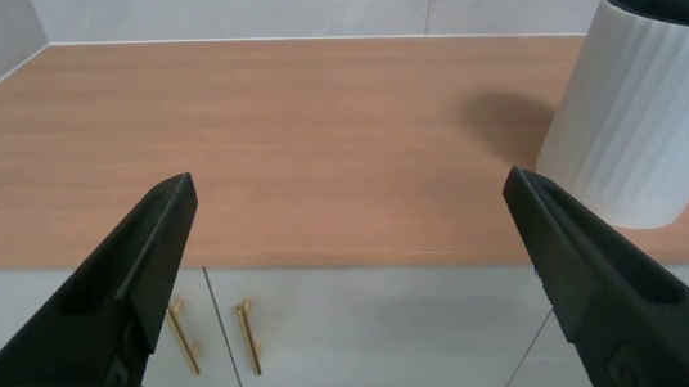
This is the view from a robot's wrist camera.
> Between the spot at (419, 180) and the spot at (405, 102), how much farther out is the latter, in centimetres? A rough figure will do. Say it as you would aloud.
Sixteen centimetres
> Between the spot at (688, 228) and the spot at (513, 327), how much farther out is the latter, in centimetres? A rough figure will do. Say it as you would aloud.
Eight centimetres
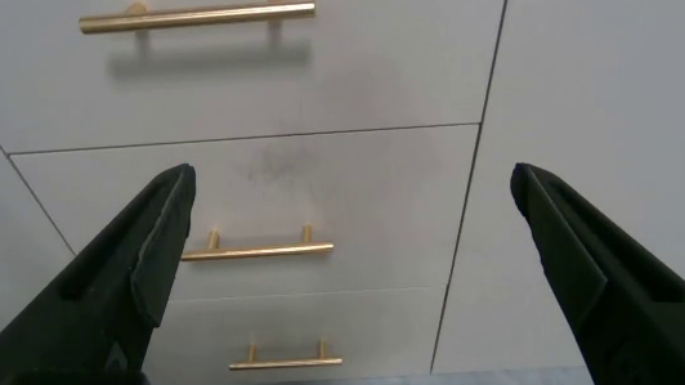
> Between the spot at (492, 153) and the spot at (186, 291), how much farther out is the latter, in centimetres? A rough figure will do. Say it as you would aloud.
Ten centimetres
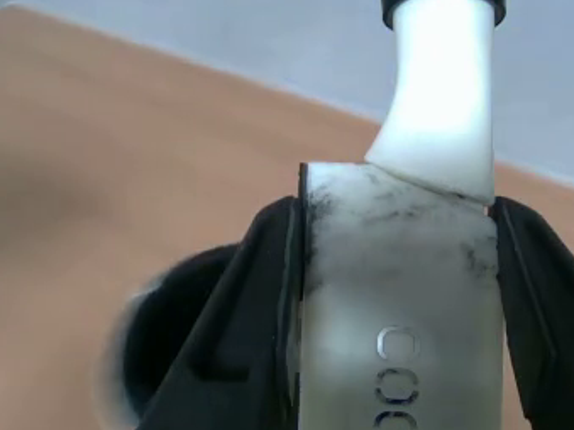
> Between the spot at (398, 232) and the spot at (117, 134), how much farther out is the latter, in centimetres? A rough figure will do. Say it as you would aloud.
Sixty-seven centimetres
